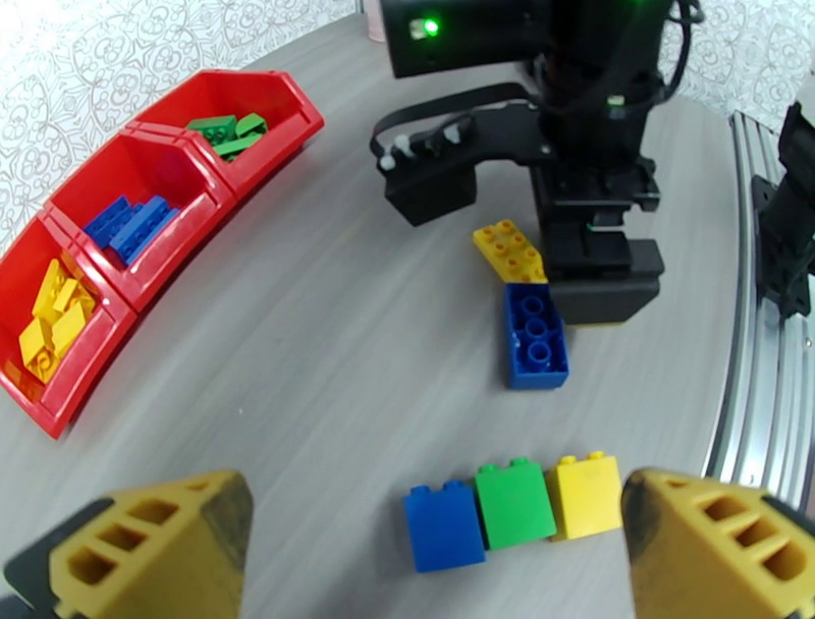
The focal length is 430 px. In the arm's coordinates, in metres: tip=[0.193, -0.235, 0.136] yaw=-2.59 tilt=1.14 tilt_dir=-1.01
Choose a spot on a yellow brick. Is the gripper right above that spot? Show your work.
Yellow brick: pixel (515, 261)
Spot straight below the gripper: (435, 541)
Gap right in the picture ≈ 0.057 m
Gap up in the picture ≈ 0.177 m
Picture right, in the arm's axes = (cos(yaw), sin(yaw)) = (cos(-2.59), sin(-2.59)) = (-0.852, -0.524)
Picture up, in the arm's axes = (-sin(yaw), cos(yaw)) = (0.524, -0.852)
Move = gap right × picture right + gap up × picture up = 0.057 × (-0.852, -0.524) + 0.177 × (0.524, -0.852) = (0.044, -0.181) m
New position = tip + move = (0.193, -0.235) + (0.044, -0.181) = (0.237, -0.416) m
Distance to move = √(0.044² + (-0.181)²) = 0.186 m
Lined up (within 0.02 m)? 0.186 ≥ 0.02, so no
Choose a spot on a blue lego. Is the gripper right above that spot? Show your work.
Blue lego: pixel (442, 516)
Spot straight below the gripper: (435, 541)
Gap right in the picture ≈ 0.004 m
Gap up in the picture ≈ 0.012 m
Picture right, in the arm's axes = (cos(yaw), sin(yaw)) = (cos(-2.59), sin(-2.59)) = (-0.852, -0.524)
Picture up, in the arm's axes = (-sin(yaw), cos(yaw)) = (0.524, -0.852)
Move = gap right × picture right + gap up × picture up = 0.004 × (-0.852, -0.524) + 0.012 × (0.524, -0.852) = (0.003, -0.012) m
New position = tip + move = (0.193, -0.235) + (0.003, -0.012) = (0.196, -0.247) m
Distance to move = √(0.003² + (-0.012)²) = 0.012 m
Lined up (within 0.02 m)? 0.012 < 0.02, so yes
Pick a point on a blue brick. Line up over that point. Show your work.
Blue brick: pixel (137, 233)
Spot straight below the gripper: (435, 541)
Gap right in the picture ≈ -0.244 m
Gap up in the picture ≈ 0.203 m
Picture right, in the arm's axes = (cos(yaw), sin(yaw)) = (cos(-2.59), sin(-2.59)) = (-0.852, -0.524)
Picture up, in the arm's axes = (-sin(yaw), cos(yaw)) = (0.524, -0.852)
Move = gap right × picture right + gap up × picture up = -0.244 × (-0.852, -0.524) + 0.203 × (0.524, -0.852) = (0.314, -0.045) m
New position = tip + move = (0.193, -0.235) + (0.314, -0.045) = (0.507, -0.280) m
Distance to move = √(0.314² + (-0.045)²) = 0.317 m
Lined up before moving (within 0.02 m)? 0.317 ≥ 0.02, so no
